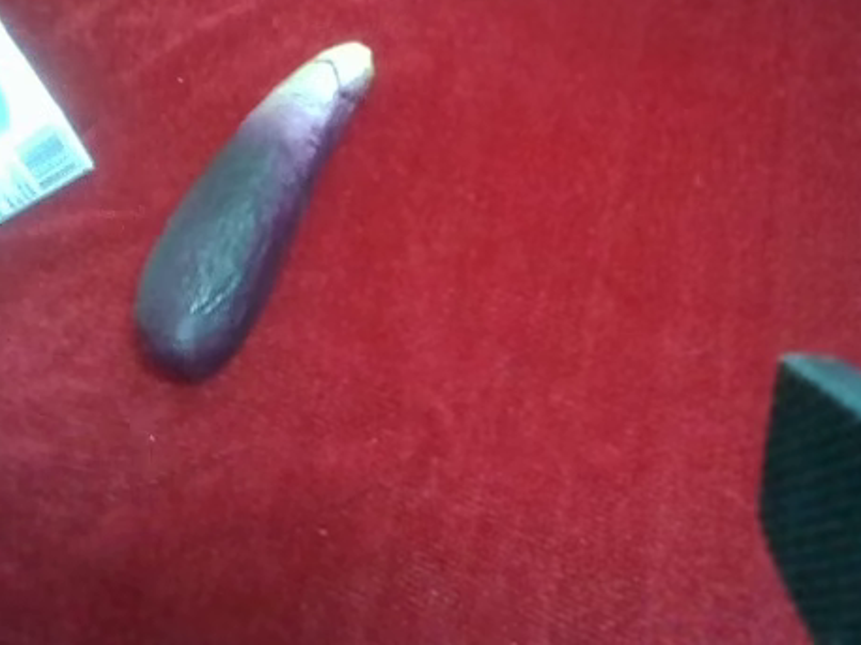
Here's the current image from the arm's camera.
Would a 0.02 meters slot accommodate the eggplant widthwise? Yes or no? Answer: No
